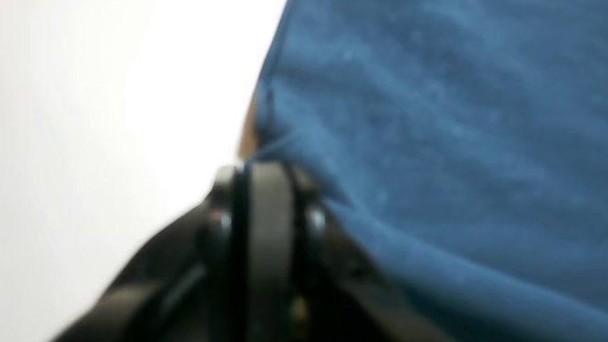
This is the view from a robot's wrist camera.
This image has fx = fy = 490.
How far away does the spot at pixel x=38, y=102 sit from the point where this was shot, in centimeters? 20.8 centimeters
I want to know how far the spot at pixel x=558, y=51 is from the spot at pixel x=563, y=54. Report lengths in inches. 0.1 inches
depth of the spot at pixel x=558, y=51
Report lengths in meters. 0.274 meters
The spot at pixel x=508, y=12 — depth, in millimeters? 276 millimeters
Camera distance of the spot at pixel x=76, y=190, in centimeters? 19.7 centimeters
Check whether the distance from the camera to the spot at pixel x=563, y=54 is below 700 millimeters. Yes
